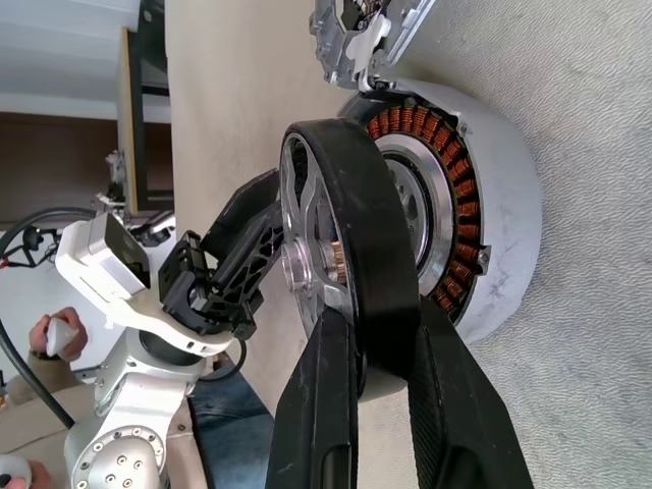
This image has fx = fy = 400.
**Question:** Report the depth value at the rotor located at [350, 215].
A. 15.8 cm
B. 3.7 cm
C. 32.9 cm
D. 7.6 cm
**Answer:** D

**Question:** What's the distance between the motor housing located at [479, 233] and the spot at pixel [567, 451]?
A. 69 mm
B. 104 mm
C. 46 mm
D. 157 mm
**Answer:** A

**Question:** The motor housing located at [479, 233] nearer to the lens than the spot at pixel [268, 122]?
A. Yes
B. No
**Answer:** A

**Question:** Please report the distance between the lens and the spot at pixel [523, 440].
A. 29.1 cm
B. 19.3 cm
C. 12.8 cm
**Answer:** C

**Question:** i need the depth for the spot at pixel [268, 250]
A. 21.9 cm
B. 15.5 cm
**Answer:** A

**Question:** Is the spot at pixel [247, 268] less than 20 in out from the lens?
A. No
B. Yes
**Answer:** B

